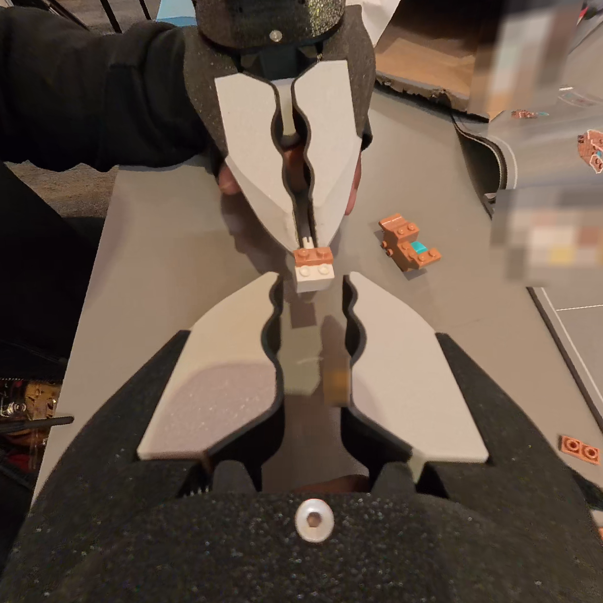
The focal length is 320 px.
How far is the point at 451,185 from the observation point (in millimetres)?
254

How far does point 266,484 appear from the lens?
0.537ft

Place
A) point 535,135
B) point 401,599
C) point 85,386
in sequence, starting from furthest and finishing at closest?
1. point 535,135
2. point 85,386
3. point 401,599

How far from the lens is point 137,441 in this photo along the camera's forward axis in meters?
0.066

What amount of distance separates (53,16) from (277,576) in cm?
41.2

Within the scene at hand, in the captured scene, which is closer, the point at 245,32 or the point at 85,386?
the point at 245,32

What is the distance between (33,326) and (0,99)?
19.9cm

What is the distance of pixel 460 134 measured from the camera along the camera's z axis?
11.21 inches

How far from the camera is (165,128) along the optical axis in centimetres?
26.2

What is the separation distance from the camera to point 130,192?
0.276 meters

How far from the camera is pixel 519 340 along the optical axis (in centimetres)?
18.9

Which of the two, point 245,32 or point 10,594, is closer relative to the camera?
point 10,594

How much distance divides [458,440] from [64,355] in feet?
0.853

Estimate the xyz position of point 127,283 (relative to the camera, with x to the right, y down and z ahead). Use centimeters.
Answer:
(-12.1, -1.3, 23.0)

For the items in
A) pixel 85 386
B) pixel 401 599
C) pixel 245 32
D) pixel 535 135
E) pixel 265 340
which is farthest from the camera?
pixel 535 135

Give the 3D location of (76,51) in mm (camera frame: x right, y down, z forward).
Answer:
(-174, -195, 256)

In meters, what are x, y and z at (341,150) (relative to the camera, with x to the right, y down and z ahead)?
(0.019, -0.068, 0.143)

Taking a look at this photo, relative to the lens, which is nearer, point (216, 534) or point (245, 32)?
point (216, 534)

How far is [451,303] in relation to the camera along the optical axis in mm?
204

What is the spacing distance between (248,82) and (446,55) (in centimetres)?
31.7

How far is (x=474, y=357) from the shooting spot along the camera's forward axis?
18.6cm

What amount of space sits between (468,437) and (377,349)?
30mm

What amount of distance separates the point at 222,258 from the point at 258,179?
104 millimetres
